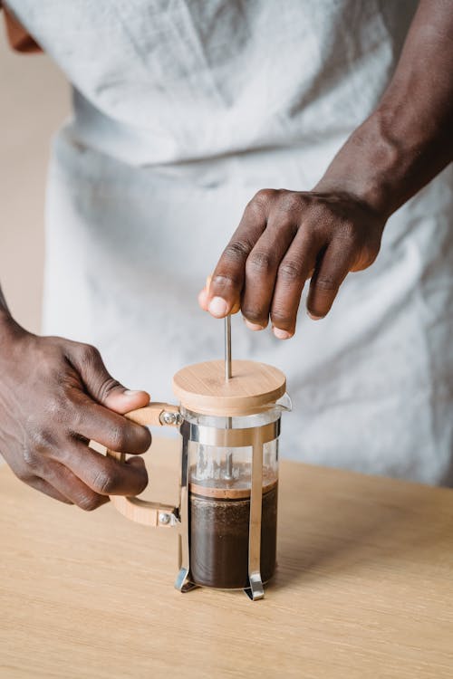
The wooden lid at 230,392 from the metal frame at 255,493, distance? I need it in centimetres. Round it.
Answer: About 8 cm.
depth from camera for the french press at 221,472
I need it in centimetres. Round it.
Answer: About 104 cm.
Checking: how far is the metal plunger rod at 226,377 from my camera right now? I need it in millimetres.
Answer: About 1033 mm.
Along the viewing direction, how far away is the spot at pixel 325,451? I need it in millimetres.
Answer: About 1413 mm.
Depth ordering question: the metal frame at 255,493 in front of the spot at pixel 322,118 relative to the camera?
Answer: Yes.
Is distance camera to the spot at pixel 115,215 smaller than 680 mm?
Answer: No.
